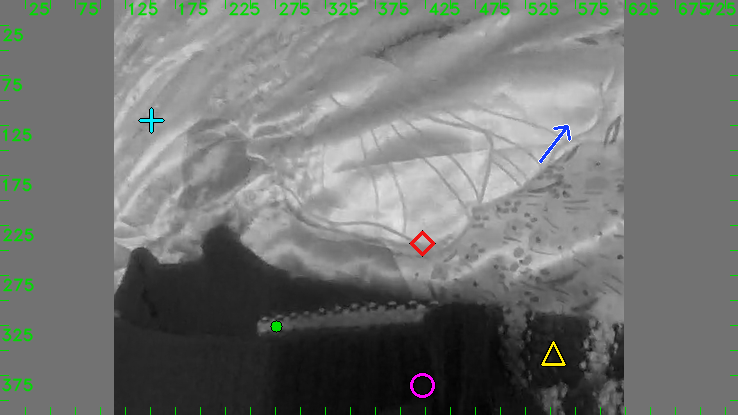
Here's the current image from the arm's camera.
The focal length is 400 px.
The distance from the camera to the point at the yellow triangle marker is 10.1 centimeters.
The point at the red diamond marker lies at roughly 15.1 centimeters from the camera.
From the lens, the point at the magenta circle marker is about 11.1 centimeters away.
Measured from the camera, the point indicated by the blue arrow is 13.2 centimeters away.
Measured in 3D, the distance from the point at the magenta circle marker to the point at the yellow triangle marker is 4.1 centimeters.
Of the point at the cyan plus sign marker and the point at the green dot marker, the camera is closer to the point at the green dot marker.
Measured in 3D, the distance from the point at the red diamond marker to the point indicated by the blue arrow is 7.1 centimeters.
